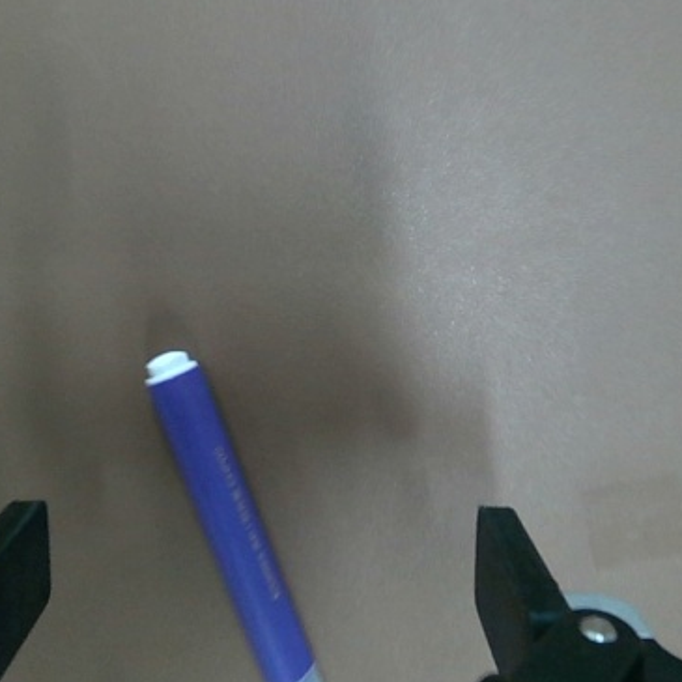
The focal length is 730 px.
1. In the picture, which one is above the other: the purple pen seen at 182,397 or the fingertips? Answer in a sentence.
In the picture, the purple pen seen at 182,397 is above the fingertips.
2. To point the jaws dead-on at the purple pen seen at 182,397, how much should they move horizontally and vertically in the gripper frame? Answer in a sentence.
Adjust 2.7 cm left and 1.5 cm up.
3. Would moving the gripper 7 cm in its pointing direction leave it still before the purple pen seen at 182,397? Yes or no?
No
